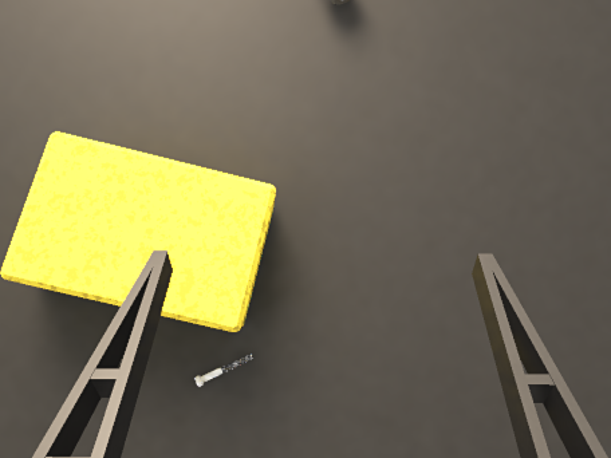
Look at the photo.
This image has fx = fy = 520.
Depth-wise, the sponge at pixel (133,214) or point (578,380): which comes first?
sponge at pixel (133,214)
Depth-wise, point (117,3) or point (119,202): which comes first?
point (119,202)
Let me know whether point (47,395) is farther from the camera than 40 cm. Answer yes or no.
no
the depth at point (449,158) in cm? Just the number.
26.7
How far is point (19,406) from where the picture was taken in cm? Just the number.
23.3
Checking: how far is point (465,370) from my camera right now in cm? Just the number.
25.1
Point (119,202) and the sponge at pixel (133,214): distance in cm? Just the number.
0.7
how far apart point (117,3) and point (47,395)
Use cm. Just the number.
19.3
